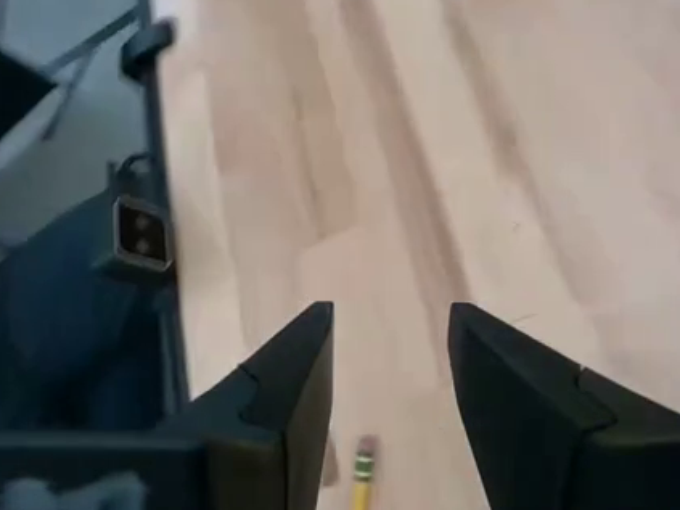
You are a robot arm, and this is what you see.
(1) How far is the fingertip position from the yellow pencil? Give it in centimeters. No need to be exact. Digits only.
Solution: 18
